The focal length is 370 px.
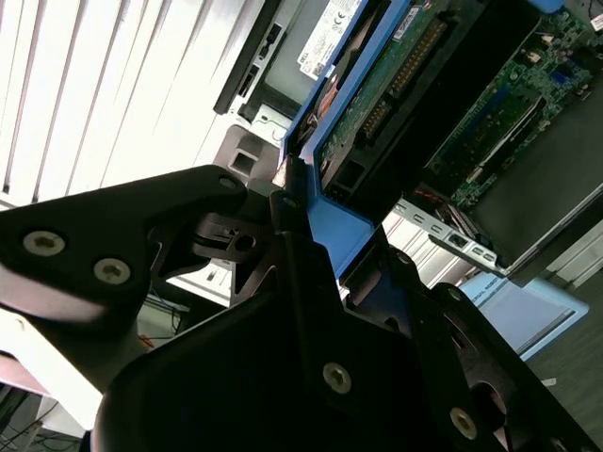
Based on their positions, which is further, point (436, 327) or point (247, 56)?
point (247, 56)

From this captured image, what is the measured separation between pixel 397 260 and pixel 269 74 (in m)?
0.227

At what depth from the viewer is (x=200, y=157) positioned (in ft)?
1.646

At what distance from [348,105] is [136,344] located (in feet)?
0.390

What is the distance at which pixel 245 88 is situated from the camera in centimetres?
29.7

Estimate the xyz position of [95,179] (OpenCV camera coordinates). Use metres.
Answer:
(-0.287, -0.062, 0.520)

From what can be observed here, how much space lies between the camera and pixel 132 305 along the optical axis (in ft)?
0.218

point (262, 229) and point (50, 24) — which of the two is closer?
point (262, 229)

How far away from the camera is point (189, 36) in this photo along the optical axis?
1.394 feet

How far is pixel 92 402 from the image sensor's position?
6.2 cm

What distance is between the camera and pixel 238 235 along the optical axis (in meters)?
0.108

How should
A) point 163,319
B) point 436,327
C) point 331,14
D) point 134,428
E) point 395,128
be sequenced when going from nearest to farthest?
point 134,428 → point 436,327 → point 395,128 → point 331,14 → point 163,319

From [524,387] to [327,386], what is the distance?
2.41 inches

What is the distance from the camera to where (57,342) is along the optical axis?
6.3cm

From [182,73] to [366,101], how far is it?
0.380 m

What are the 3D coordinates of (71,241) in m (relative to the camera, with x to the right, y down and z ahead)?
(-0.043, 0.003, 0.069)

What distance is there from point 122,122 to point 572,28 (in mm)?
538

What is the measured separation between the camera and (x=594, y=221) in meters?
0.352

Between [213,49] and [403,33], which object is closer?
[403,33]

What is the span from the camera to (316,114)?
8.13 inches

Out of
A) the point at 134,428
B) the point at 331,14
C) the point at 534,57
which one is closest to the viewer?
the point at 134,428

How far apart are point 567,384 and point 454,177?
2.229 m

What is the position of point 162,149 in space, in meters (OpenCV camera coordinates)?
(-0.184, -0.099, 0.496)
